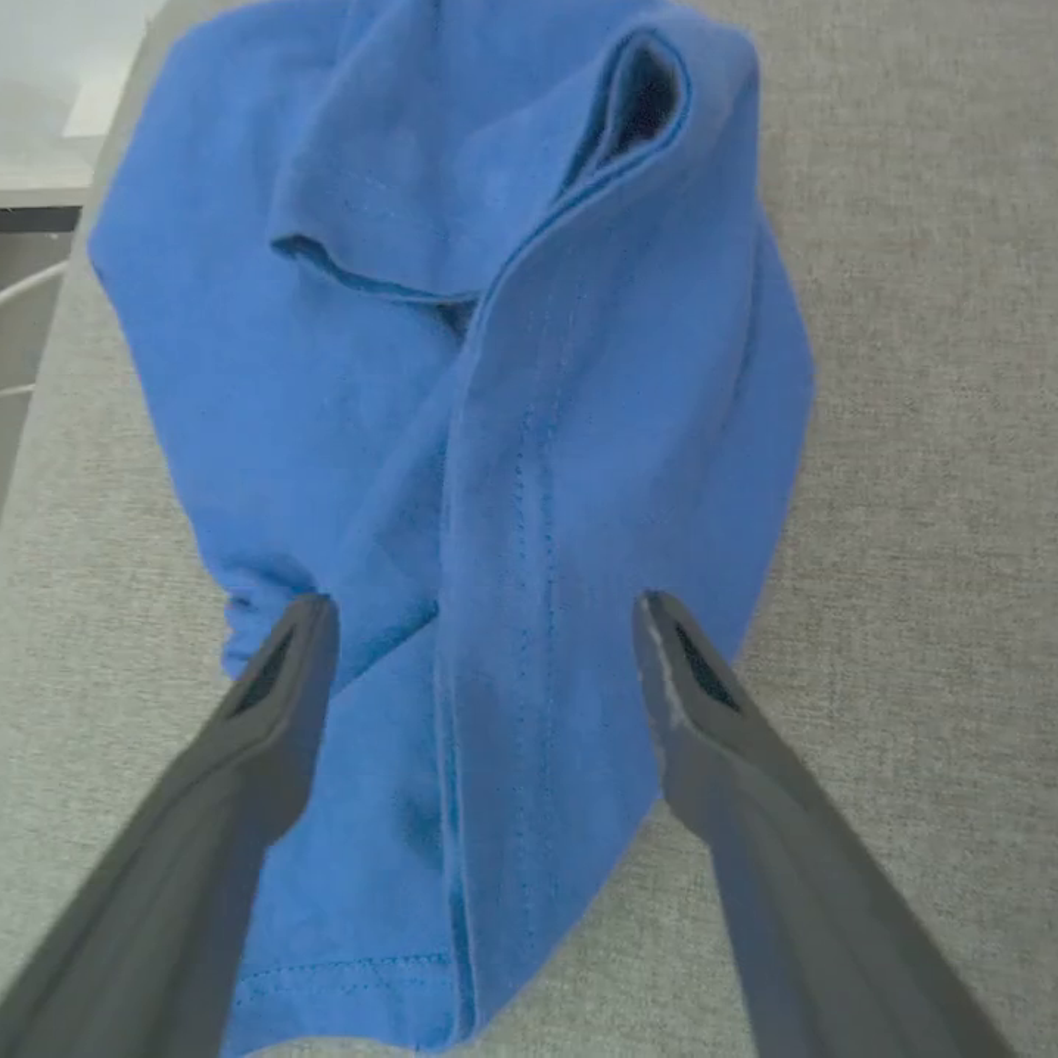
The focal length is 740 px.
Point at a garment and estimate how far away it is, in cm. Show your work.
Location: (436, 260)
Endpoints: (201, 551), (799, 448)
Apparent span = √((799 − 201)² + (551 − 448)²) = 607 px
Real span ≈ 13.7 cm
Depth = focal length × real span / apparent span = 740 × 13.7 / 607 = 16.7 cm
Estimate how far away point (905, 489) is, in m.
0.170
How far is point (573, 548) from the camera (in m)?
0.136
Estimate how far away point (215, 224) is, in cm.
17.9
